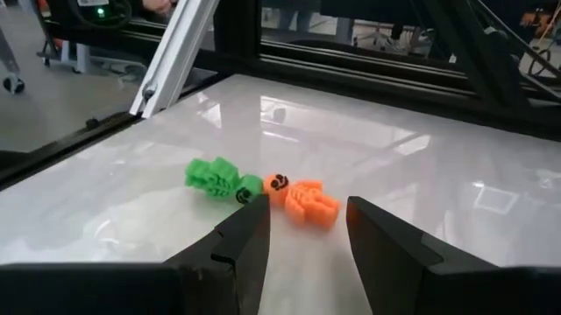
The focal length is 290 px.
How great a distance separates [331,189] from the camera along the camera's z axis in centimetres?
14.3

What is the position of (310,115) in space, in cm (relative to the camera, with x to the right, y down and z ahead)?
(2.2, -3.2, 21.2)

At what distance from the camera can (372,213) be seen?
0.288ft

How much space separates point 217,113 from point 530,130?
0.225m

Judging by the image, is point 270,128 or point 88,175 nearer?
point 88,175

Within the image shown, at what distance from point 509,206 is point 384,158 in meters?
0.064

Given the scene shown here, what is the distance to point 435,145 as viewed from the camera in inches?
7.24

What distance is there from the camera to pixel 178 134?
0.182 metres

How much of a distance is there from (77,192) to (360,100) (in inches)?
8.18

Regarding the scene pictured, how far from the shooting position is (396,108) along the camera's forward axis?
22.9cm

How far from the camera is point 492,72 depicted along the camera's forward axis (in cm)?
19.2

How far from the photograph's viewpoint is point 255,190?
0.408ft

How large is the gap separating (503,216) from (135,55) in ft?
1.167

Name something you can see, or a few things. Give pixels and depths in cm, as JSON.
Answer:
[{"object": "green toy", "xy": [215, 178], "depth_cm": 12.4}, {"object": "orange toy", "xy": [302, 198], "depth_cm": 11.9}]

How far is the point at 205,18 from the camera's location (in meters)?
0.214

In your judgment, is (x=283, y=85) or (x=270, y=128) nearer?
(x=270, y=128)

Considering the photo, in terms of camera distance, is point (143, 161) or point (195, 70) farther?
point (195, 70)

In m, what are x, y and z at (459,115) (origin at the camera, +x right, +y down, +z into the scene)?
(0.136, -0.034, 0.215)
